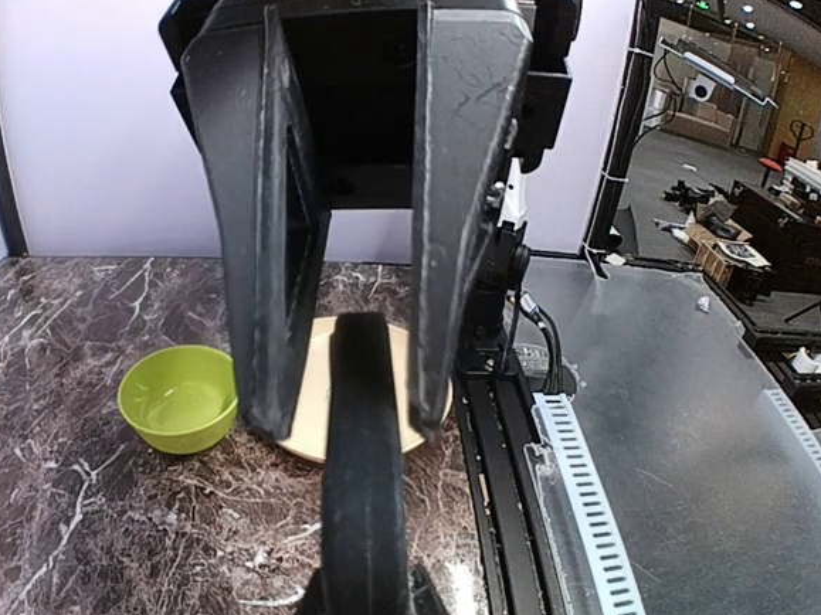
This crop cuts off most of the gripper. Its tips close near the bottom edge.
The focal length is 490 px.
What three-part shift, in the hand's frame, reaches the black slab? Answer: 0.1 inches left, 1.4 inches up and 0.6 inches back from the fingertips.
